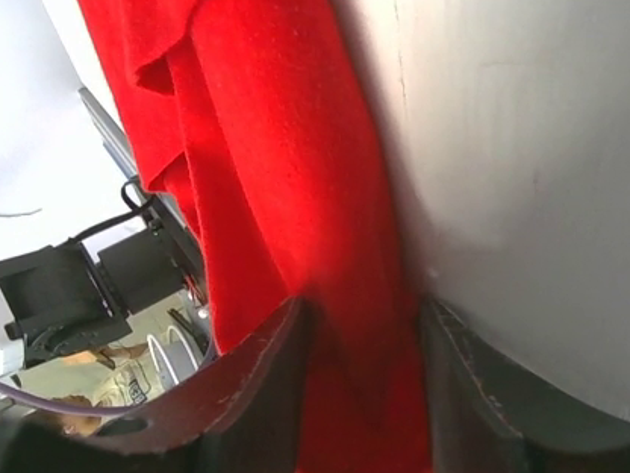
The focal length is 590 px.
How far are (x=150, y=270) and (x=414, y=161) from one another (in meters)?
0.41

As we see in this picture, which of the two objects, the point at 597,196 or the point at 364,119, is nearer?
the point at 597,196

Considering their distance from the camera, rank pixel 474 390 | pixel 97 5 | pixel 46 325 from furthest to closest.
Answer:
pixel 46 325 > pixel 97 5 > pixel 474 390

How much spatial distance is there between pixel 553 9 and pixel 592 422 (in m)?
0.05

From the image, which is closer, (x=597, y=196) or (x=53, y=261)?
(x=597, y=196)

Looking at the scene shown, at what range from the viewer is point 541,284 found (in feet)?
0.34

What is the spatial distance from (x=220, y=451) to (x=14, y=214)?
0.81 meters

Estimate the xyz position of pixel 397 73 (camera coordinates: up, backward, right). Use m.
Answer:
(0.031, -0.112, 0.016)

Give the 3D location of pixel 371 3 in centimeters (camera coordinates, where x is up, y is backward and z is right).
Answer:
(4.4, -10.8, 1.1)

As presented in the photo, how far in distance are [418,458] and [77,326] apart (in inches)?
14.87

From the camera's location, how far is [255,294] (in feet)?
0.54

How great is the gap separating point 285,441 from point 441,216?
5.5cm

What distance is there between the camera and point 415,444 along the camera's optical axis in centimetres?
14.8

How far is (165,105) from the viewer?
19.5cm

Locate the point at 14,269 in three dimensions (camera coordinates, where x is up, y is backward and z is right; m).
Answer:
(-0.025, -0.459, -0.228)

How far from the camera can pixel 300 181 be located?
0.13 m

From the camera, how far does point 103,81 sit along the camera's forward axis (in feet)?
1.66

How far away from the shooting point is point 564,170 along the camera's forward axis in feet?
0.29

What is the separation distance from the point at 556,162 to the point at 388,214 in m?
0.05

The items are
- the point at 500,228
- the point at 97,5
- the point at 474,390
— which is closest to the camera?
the point at 474,390

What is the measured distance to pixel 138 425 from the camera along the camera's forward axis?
0.236 feet

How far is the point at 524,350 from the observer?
0.397ft
